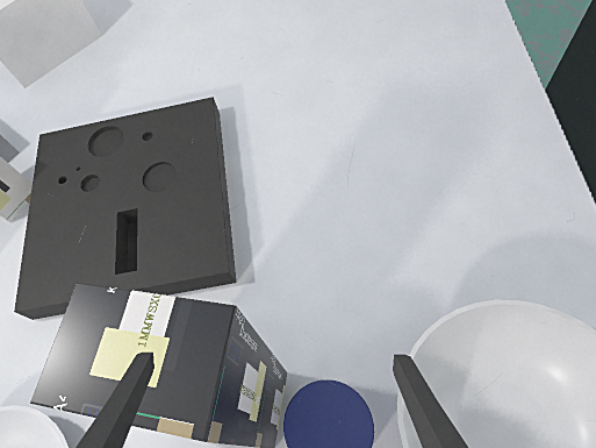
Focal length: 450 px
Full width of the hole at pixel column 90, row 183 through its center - 19 mm
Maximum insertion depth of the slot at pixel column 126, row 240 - 22 mm
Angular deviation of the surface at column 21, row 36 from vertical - 0 degrees
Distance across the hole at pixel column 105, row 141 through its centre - 37 mm
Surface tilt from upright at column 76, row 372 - 90 degrees
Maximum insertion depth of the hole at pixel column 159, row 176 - 4 mm
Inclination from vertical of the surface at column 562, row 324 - 16 degrees
